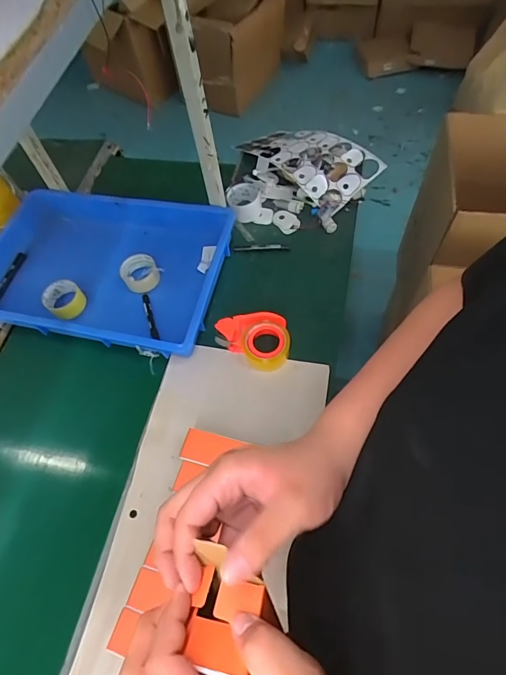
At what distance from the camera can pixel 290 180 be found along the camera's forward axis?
1.054m

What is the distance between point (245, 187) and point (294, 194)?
126mm

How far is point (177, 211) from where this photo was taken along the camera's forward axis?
98.7 centimetres

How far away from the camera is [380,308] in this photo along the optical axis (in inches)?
71.54

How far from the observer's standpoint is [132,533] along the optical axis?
28.35 inches

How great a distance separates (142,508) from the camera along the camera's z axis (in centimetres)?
73.3

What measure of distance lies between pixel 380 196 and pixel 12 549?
2.092m

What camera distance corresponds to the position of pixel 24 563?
77.7 centimetres

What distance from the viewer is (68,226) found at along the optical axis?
3.535ft

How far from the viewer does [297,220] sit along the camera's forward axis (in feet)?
3.337

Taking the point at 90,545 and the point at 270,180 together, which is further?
the point at 270,180

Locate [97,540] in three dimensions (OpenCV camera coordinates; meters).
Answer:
(-0.322, 0.421, 0.839)

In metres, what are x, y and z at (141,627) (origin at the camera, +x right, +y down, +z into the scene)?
(-0.072, 0.189, 0.263)

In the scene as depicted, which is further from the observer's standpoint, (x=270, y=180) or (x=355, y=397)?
(x=270, y=180)

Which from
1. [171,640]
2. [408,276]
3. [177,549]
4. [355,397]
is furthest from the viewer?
[408,276]

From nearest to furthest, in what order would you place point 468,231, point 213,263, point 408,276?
point 468,231
point 213,263
point 408,276

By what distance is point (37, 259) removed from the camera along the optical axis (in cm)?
106.6

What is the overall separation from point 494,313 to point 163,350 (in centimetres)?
62.3

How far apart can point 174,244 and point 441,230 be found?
786 millimetres

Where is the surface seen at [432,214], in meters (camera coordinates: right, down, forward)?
(0.521, -0.357, 1.176)

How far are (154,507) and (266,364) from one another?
337 mm

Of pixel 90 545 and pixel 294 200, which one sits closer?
pixel 90 545

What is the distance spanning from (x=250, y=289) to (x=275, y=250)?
0.112 m
